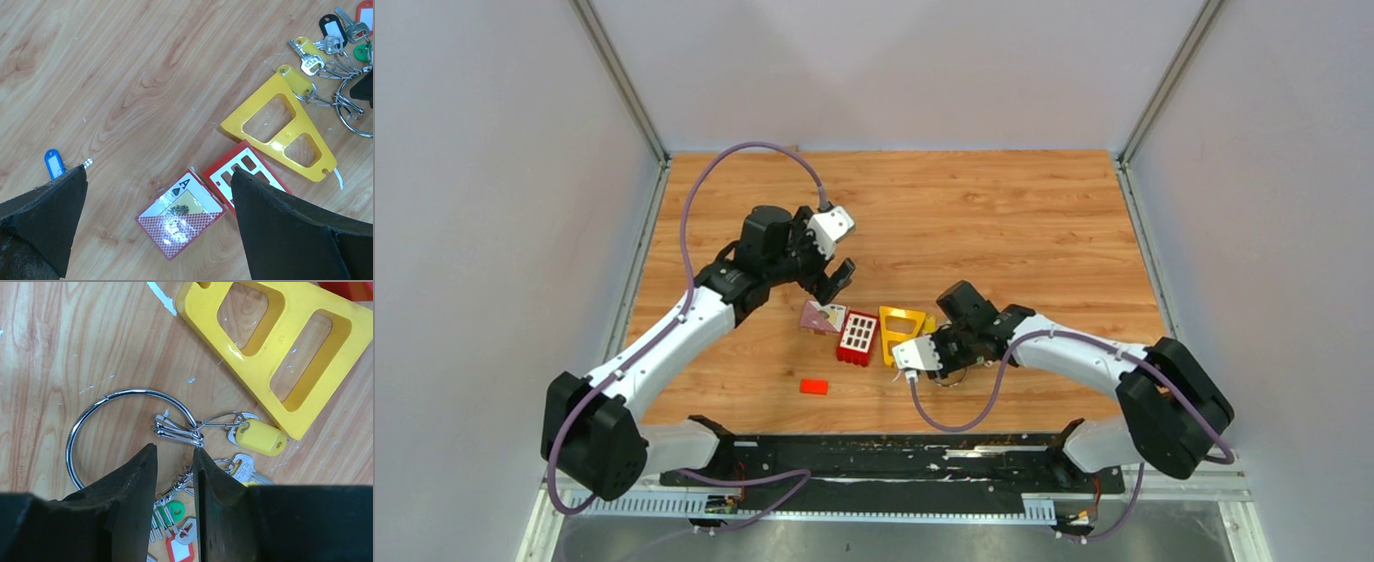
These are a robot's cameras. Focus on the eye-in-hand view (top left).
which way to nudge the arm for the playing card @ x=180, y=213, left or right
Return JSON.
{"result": "right"}
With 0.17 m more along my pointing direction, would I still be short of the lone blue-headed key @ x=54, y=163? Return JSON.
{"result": false}
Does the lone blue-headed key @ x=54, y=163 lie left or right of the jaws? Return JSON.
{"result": "left"}
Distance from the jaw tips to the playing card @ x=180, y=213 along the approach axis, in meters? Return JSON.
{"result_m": 0.040}
